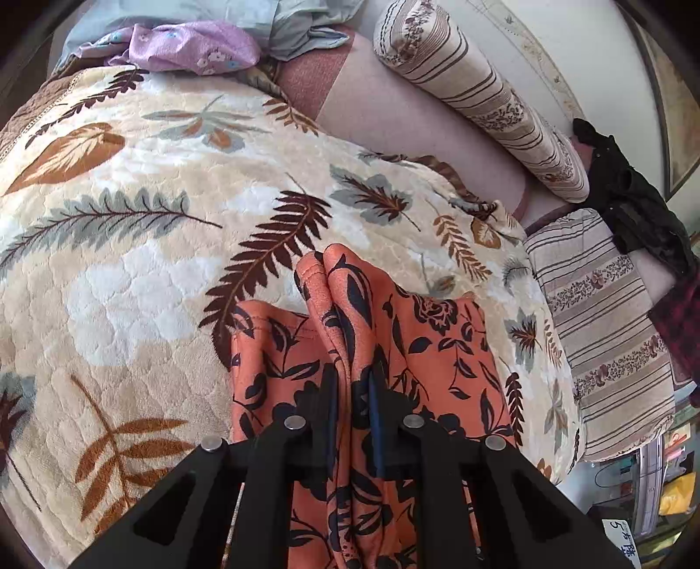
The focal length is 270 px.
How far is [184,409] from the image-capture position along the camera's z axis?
13.3cm

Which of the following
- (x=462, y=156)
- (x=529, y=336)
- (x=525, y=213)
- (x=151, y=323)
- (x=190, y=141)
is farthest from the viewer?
(x=525, y=213)

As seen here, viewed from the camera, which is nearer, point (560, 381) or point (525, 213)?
point (560, 381)

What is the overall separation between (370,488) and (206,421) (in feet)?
0.348

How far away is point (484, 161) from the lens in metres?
0.528

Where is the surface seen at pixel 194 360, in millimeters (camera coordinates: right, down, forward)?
(-101, 39, 152)

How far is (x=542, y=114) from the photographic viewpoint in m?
0.527

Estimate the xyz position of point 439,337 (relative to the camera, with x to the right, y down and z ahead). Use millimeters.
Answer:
(71, 29, 204)

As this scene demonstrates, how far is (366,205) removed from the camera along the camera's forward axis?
0.343m

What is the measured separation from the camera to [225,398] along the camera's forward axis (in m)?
0.153

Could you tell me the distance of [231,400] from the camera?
0.154 meters

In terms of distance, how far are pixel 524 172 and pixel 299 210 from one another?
0.710 meters

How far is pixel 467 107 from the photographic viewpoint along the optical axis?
39.0 centimetres

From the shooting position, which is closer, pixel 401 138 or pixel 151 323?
pixel 151 323

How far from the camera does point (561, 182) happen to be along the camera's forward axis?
51.8cm

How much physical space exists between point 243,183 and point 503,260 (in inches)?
22.04

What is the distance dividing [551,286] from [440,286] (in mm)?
529

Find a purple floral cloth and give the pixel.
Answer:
(197, 44)

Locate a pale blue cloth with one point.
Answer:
(297,26)
